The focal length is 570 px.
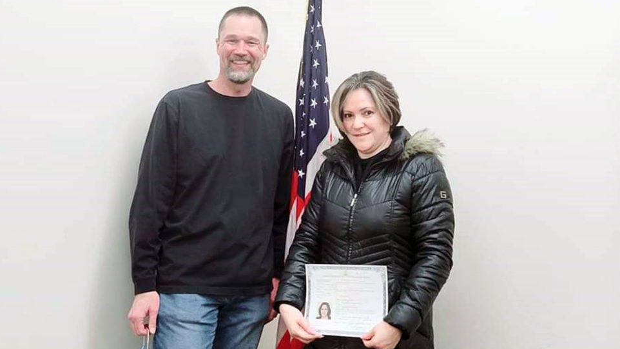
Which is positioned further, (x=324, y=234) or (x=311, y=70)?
(x=311, y=70)

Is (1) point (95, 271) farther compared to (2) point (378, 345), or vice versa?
(1) point (95, 271)

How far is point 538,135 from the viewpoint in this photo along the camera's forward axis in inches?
83.4

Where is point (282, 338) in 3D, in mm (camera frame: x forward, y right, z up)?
(2165, -104, -622)

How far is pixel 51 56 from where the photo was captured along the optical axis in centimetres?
171

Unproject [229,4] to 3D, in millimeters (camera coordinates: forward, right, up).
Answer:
(2533, -358, 749)

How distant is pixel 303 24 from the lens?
2851 millimetres

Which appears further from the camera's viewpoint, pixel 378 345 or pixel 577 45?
pixel 577 45

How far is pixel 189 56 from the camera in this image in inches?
91.0

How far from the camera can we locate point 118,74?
1966 mm

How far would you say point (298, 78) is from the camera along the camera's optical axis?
2.35 metres

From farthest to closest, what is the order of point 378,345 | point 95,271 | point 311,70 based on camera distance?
point 311,70
point 95,271
point 378,345

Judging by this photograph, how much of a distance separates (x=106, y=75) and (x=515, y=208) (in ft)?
5.08

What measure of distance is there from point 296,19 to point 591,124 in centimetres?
147

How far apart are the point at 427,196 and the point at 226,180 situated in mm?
689

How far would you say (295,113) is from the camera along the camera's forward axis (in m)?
2.33

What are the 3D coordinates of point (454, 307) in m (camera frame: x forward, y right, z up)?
(2.28, 0.58, -0.53)

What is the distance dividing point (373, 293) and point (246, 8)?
111 cm

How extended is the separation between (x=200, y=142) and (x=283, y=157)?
1.18 feet

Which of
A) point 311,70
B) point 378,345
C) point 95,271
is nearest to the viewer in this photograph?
point 378,345

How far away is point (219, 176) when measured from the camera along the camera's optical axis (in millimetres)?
1946

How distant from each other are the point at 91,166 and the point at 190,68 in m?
0.65

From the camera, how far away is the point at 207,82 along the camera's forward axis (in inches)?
81.8
